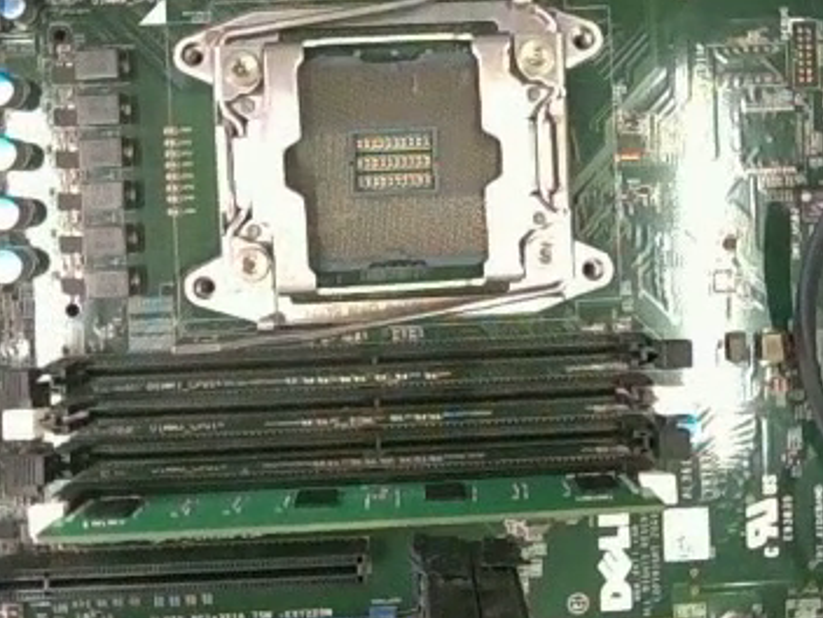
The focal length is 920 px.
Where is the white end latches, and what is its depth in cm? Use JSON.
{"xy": [19, 424], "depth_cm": 20.4}
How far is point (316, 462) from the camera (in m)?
0.22
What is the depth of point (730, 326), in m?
0.23
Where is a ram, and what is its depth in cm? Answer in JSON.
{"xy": [358, 502], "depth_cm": 20.8}
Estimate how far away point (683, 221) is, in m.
0.23
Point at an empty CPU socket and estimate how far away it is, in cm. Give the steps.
Position in the image: (391, 160)
Endpoints: (225, 167), (566, 153)
Apparent span = √((566 - 225)² + (167 - 153)²) = 341 px
Real span ≈ 8.1 cm
Distance = focal length · real span / apparent span = 920 · 8.1 / 341 = 21.9 cm
